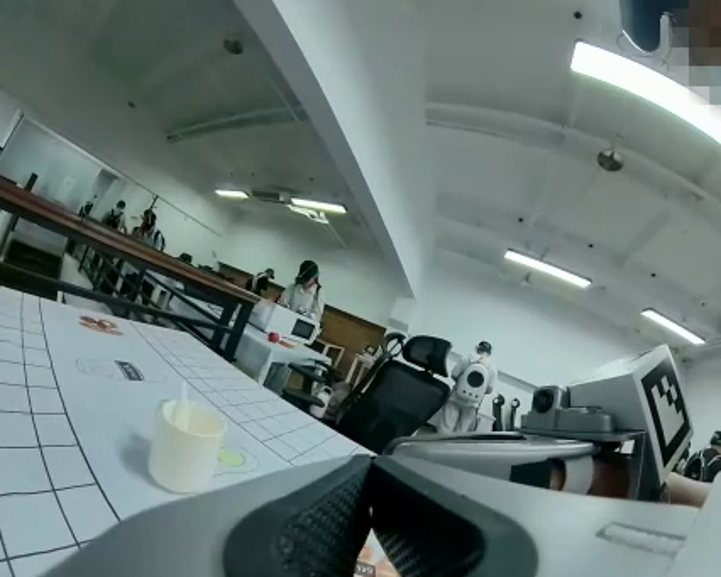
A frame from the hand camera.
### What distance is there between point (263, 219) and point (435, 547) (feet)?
~21.4 ft

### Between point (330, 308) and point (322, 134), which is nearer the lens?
Point (322, 134)

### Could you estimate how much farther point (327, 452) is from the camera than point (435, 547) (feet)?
~1.4 ft

